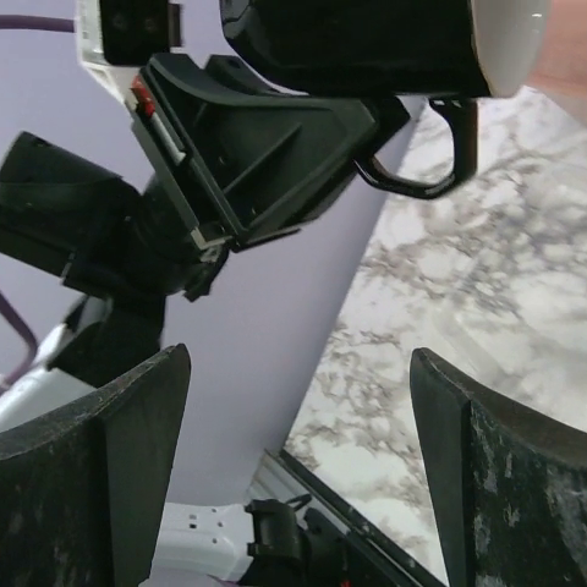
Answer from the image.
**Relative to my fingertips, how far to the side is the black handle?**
5.6 cm to the right.

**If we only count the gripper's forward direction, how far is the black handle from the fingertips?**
Approximately 7.2 cm.

